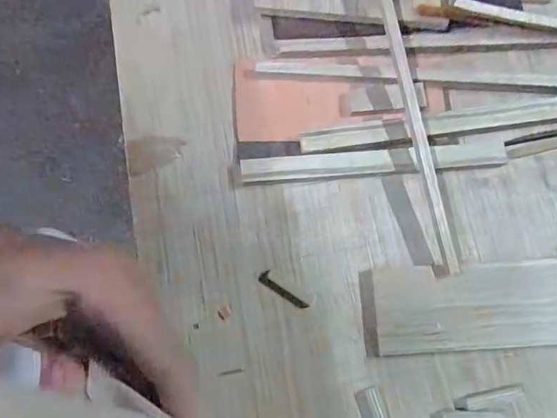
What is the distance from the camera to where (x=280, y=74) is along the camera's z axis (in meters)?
0.640

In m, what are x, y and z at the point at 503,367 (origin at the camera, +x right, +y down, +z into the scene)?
(0.261, 0.184, 0.555)

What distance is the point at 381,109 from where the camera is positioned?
624mm

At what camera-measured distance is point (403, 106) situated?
0.621 meters

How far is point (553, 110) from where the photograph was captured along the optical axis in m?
0.629

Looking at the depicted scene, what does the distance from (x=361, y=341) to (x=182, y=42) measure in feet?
1.529

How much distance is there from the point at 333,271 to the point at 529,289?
0.235 meters

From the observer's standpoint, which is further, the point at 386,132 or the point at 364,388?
the point at 386,132

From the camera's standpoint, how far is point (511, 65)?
2.095 ft

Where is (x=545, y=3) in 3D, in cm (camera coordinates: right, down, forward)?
(38.4, -29.6, 68.5)

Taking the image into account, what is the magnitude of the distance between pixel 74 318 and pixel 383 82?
54.2 centimetres

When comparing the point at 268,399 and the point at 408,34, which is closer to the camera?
the point at 268,399

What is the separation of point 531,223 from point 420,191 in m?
0.155

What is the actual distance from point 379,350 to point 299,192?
21.4 cm

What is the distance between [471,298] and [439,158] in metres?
0.178

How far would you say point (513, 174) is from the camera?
0.622 m

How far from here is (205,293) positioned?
1.931 ft

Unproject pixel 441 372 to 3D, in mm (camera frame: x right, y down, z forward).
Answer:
(189, 190, 556)

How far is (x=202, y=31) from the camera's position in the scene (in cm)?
68.2

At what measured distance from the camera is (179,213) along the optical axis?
1.987 feet
